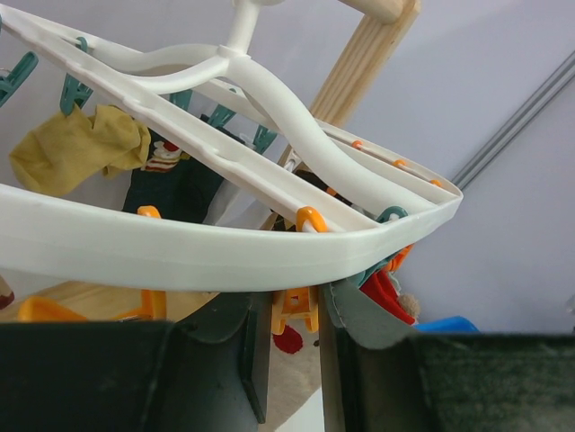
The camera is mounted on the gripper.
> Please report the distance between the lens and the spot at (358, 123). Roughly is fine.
66 centimetres
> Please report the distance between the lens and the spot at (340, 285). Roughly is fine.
11 centimetres
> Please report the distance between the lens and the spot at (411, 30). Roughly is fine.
55 centimetres
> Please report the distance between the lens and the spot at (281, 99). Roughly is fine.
22 centimetres
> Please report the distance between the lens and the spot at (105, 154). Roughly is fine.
36 centimetres
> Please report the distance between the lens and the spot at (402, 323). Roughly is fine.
8 centimetres
